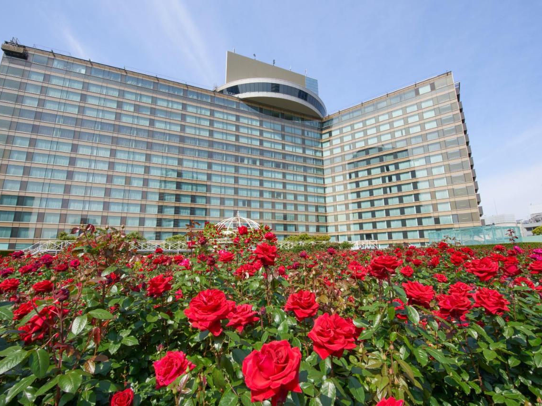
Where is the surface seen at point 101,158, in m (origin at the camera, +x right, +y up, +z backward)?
(-27.93, 7.44, -40.38)

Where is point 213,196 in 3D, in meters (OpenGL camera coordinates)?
(-11.08, 1.34, -46.85)

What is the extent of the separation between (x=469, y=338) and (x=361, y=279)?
50.9 inches

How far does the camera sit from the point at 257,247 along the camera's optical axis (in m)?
2.83

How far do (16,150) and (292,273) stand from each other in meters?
50.7

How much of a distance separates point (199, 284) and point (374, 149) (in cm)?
5673

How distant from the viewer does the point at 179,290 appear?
3.43 meters

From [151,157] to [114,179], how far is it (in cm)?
707

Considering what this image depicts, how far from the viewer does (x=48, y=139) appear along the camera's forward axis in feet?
125

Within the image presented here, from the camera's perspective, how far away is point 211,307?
1.68m

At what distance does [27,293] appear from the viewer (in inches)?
123

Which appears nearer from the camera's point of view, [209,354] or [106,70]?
[209,354]

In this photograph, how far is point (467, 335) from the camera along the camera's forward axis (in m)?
2.79

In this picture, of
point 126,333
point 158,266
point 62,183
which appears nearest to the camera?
point 126,333

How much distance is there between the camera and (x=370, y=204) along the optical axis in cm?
5190

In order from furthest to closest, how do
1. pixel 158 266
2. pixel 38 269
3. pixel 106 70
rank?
1. pixel 106 70
2. pixel 158 266
3. pixel 38 269

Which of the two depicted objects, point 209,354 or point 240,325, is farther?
point 209,354

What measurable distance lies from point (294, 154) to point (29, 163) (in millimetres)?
47149

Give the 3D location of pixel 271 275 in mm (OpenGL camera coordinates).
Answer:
(16, -871, -2889)

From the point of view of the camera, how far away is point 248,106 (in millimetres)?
55313

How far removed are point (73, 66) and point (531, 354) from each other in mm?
59519

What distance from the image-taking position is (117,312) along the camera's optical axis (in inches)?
104

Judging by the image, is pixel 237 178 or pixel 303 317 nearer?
pixel 303 317
